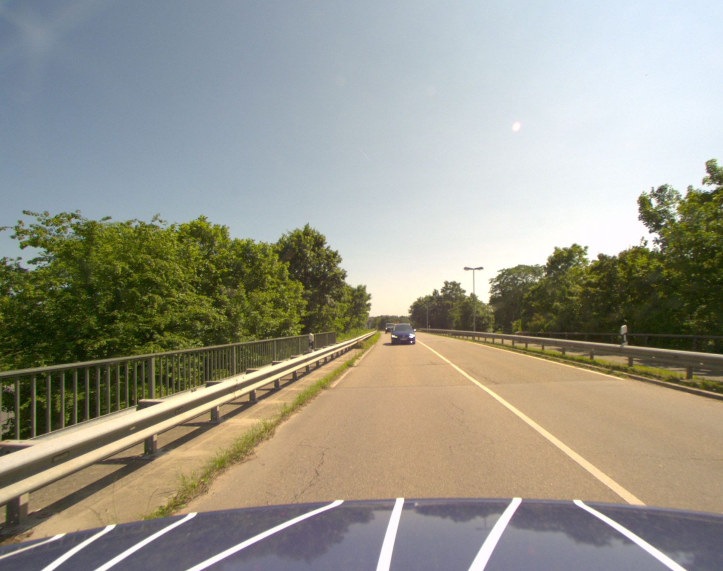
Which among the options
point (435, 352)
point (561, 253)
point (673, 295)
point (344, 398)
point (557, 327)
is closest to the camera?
point (344, 398)

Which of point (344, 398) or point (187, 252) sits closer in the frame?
point (344, 398)

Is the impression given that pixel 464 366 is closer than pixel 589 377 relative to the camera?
No

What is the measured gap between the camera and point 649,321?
14.5m

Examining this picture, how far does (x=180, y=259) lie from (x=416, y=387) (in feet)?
37.5

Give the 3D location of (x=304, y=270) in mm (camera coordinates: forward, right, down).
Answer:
(24414, -3695, -938)

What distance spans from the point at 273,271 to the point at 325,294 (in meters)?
11.1

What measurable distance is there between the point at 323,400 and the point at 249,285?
34.8 feet

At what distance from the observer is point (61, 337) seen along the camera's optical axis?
11444mm

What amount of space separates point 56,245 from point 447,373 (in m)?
11.6

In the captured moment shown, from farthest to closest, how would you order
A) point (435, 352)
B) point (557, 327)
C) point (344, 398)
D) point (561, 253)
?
point (561, 253)
point (557, 327)
point (435, 352)
point (344, 398)

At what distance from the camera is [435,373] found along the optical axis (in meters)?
11.7

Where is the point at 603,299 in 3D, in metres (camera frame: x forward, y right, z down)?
(19.29, 14.59, 0.81)

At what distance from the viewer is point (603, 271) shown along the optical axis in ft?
58.2

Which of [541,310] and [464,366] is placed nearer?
[464,366]

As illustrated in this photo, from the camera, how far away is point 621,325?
17256 mm

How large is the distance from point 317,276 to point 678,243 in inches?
772

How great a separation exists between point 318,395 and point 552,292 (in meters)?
30.3

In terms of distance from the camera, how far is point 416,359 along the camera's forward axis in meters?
16.5

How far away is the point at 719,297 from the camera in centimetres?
1065

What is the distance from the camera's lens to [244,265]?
1592 cm

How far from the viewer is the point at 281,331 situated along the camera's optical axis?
48.5ft

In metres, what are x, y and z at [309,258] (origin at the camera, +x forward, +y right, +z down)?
(24.52, -3.34, -1.74)
